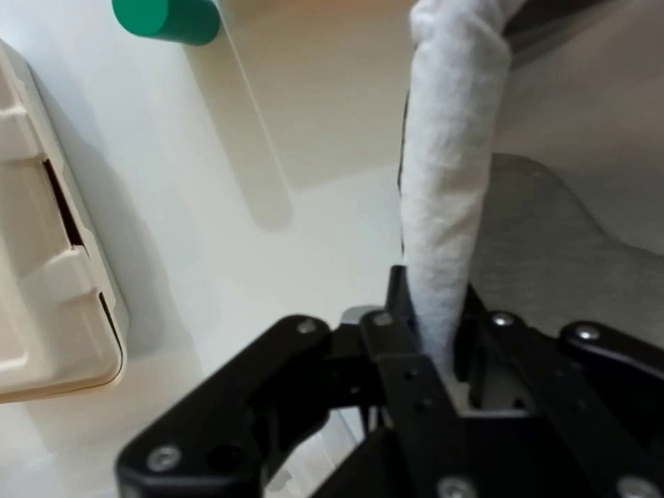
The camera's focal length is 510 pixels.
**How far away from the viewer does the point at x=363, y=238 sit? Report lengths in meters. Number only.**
0.318

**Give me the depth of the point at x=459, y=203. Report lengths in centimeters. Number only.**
12.7

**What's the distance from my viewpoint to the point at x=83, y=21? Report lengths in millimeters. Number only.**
310

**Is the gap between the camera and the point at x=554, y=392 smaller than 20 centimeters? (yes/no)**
yes

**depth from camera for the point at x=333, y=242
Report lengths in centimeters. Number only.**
32.2

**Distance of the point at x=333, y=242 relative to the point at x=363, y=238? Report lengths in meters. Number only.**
0.020

